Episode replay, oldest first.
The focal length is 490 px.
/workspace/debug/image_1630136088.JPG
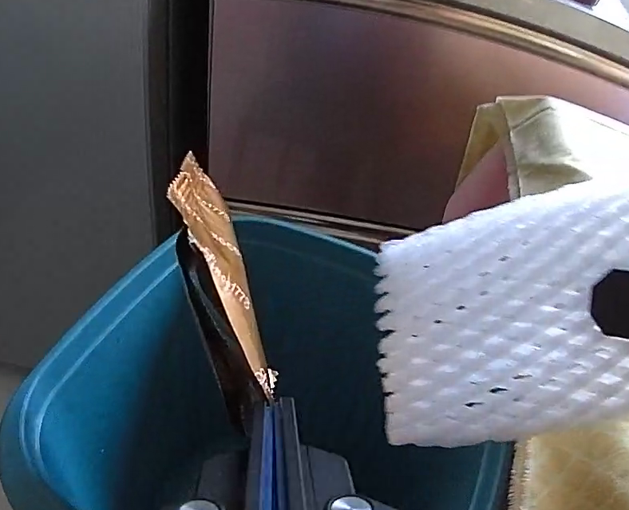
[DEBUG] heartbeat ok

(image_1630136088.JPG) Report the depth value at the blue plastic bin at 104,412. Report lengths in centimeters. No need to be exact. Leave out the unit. 22
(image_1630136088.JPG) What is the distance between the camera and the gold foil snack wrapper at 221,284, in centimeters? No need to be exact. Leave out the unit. 12
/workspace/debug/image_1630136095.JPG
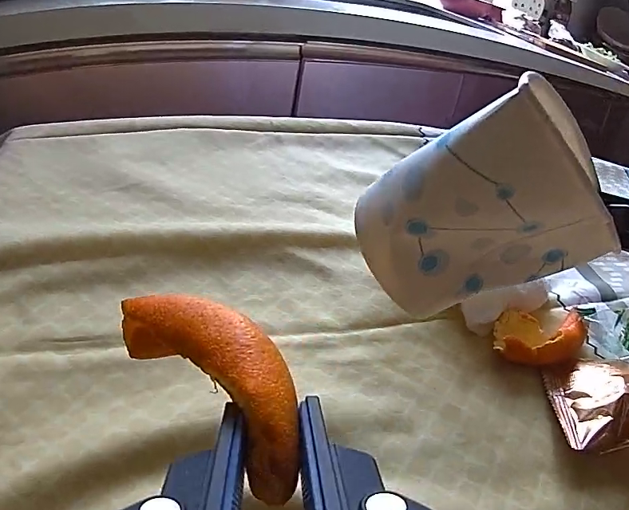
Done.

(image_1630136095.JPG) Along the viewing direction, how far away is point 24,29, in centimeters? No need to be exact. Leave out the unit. 44
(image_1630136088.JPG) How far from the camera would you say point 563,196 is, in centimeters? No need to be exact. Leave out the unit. 14
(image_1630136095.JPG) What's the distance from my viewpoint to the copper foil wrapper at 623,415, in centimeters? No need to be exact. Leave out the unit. 20
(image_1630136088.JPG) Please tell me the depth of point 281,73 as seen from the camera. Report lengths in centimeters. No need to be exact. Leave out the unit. 57
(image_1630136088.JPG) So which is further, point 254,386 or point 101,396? point 101,396
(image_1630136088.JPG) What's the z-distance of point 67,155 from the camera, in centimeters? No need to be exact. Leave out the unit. 55
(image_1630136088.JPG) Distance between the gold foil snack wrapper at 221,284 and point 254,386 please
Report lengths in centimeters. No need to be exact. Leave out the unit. 3
